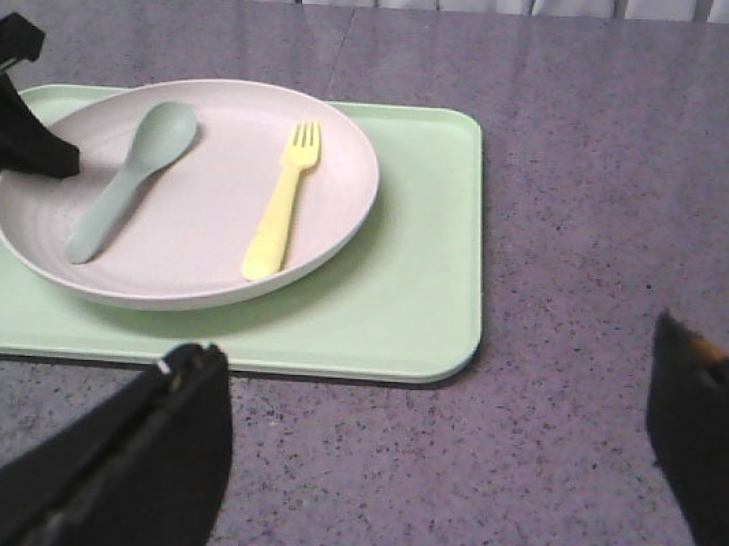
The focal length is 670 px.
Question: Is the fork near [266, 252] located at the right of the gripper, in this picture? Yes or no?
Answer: No.

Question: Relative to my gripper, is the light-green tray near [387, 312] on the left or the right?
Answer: Left.

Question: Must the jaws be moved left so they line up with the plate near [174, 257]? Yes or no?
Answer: Yes.

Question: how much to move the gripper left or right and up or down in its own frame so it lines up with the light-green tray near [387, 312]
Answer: Left by 0.024 m, down by 0.122 m.

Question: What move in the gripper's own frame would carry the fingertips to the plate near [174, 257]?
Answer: Left by 0.156 m, down by 0.106 m, forward by 0.276 m.

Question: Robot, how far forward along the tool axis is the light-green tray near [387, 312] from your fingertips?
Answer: 0.238 m.

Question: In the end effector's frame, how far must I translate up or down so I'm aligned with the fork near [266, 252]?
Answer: Down by 0.102 m.

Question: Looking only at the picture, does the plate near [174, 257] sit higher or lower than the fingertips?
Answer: Higher.

